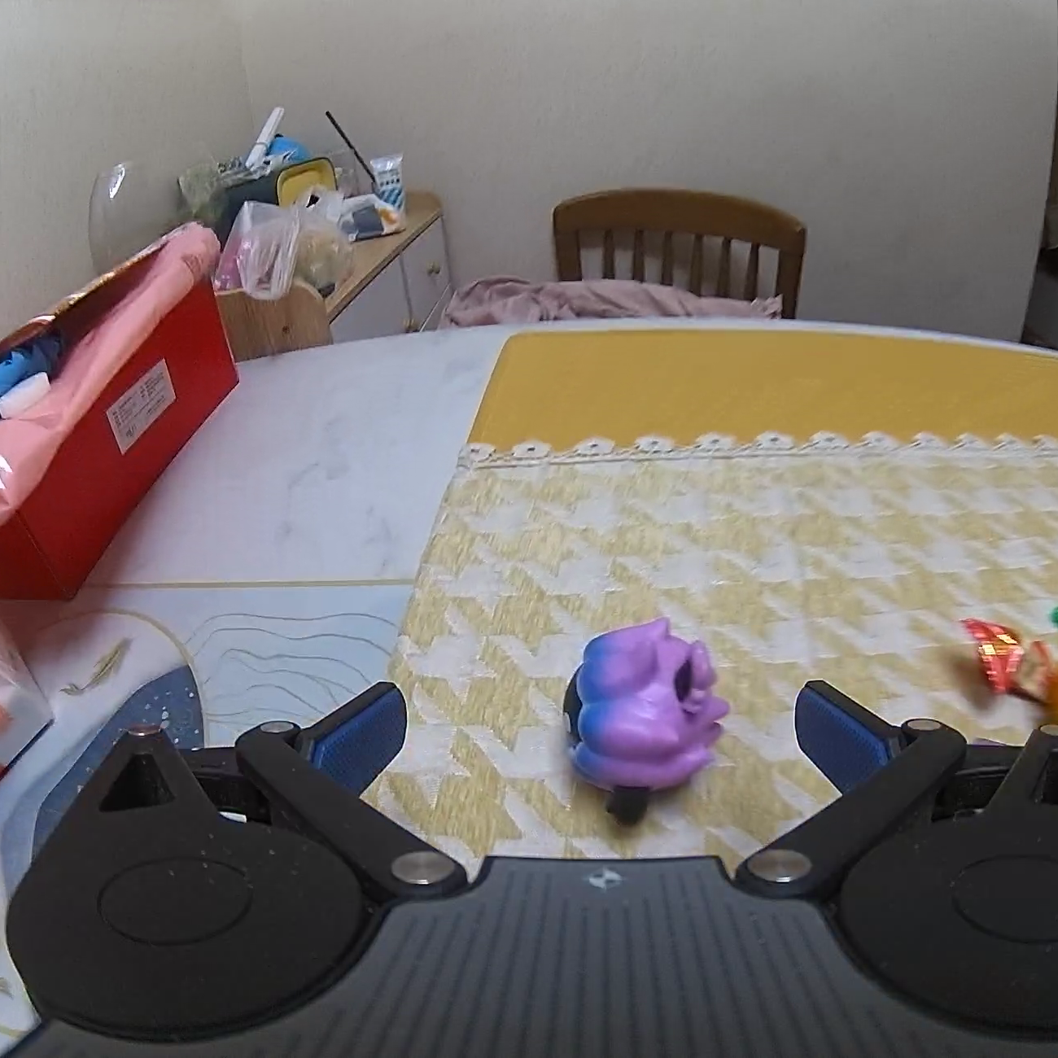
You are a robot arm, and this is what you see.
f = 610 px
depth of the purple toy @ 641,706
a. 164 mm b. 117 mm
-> a
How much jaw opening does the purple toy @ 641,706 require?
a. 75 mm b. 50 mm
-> b
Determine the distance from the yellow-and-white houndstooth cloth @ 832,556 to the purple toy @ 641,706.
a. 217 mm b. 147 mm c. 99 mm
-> b
